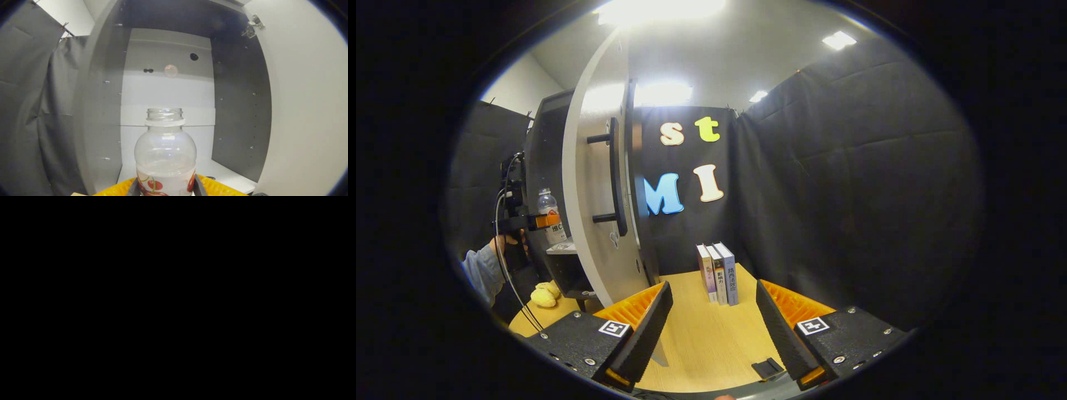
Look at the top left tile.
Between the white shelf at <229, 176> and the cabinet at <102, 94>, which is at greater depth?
The white shelf

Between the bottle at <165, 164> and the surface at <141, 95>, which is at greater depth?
The surface at <141, 95>

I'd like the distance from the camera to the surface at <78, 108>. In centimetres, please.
Approx. 11.8 centimetres

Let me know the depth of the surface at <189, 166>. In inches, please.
Approx. 3.9 inches

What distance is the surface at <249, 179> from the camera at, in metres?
Approx. 0.240 metres

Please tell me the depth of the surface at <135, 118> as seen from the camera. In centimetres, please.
Approx. 38.9 centimetres

